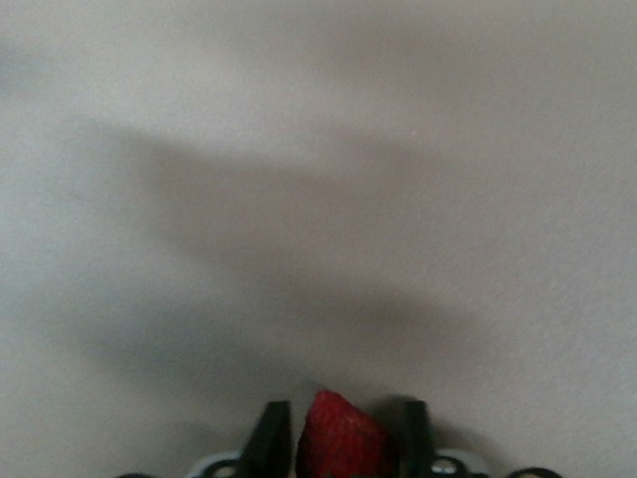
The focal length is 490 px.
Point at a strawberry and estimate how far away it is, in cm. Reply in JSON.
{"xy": [347, 462], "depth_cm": 13.0}
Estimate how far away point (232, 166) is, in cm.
18.8
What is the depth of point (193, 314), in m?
0.178
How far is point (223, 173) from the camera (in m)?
0.188
